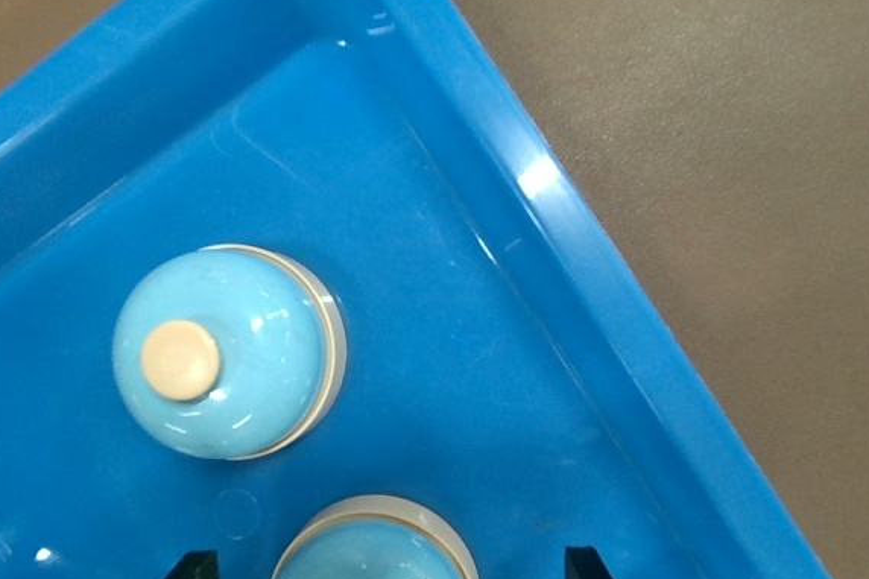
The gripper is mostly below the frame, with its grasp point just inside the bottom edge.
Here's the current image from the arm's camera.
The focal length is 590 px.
In the wrist view, the vertical jog that puts the tool tip in line with the cream button at 178,354 is six centimetres up.
Centering the claw on the blue tray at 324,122 means moving it two centimetres to the left and thirteen centimetres up.
For the fingertips to be even with the blue tray, the arm must advance three centimetres.
Along the camera's viewing axis, the cream button at 178,354 is fourteen centimetres out.
The lateral move that lines the hand up with the cream button at 178,354 is five centimetres to the left.
